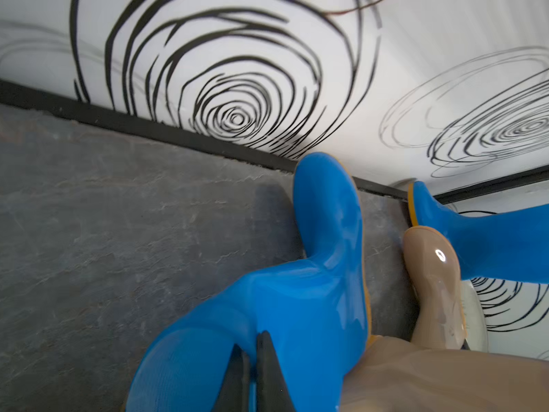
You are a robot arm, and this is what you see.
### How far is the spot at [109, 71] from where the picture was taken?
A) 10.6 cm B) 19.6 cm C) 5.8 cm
B) 19.6 cm

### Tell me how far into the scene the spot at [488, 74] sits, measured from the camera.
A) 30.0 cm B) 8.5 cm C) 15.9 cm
A) 30.0 cm

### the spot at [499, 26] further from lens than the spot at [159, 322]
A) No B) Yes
B) Yes

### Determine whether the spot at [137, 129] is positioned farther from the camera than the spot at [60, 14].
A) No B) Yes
B) Yes

